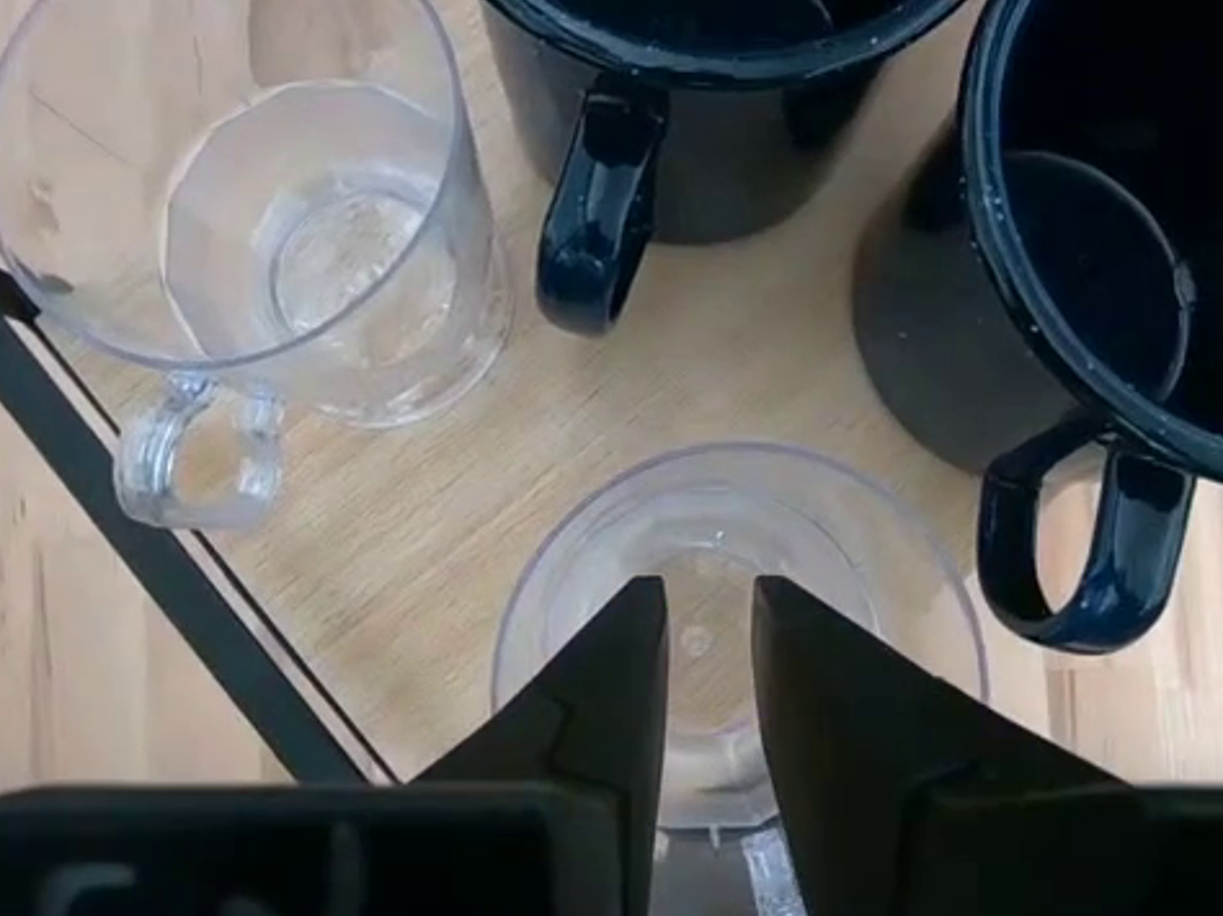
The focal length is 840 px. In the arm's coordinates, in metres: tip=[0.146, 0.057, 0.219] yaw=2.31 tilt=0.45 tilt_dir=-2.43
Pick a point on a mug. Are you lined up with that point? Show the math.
Mug: at (1167, 277)
Where the gripper would land: (681, 577)
Offset right in the picture ≈ 0.124 m
Offset up in the picture ≈ 0.075 m
Picture right, in the arm's axes = (cos(yaw), sin(yaw)) = (cos(2.31), sin(2.31)) = (-0.674, 0.739)
Picture up, in the arm's axes = (-sin(yaw), cos(yaw)) = (-0.739, -0.674)
Move = offset right × picture right + offset up × picture up = 0.124 × (-0.674, 0.739) + 0.075 × (-0.739, -0.674) = (-0.139, 0.041) m
Target = tip + move = (0.146, 0.057) + (-0.139, 0.041) = (0.007, 0.098) m
Length of the move = √((-0.139)² + 0.041²) = 0.145 m
Lined up (within 0.02 m)? 0.145 ≥ 0.02, so no
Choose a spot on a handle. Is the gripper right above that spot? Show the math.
Handle: at (1108, 615)
Where the gripper would land: (681, 577)
Offset right in the picture ≈ 0.069 m
Offset up in the picture ≈ -0.005 m
Picture right, in the arm's axes = (cos(yaw), sin(yaw)) = (cos(2.31), sin(2.31)) = (-0.674, 0.739)
Picture up, in the arm's axes = (-sin(yaw), cos(yaw)) = (-0.739, -0.674)
Move = offset right × picture right + offset up × picture up = 0.069 × (-0.674, 0.739) + (-0.005) × (-0.739, -0.674) = (-0.043, 0.054) m
Target = tip + move = (0.146, 0.057) + (-0.043, 0.054) = (0.103, 0.111) m
Length of the move = √((-0.043)² + 0.054²) = 0.069 m
Lined up (within 0.02 m)? 0.069 ≥ 0.02, so no
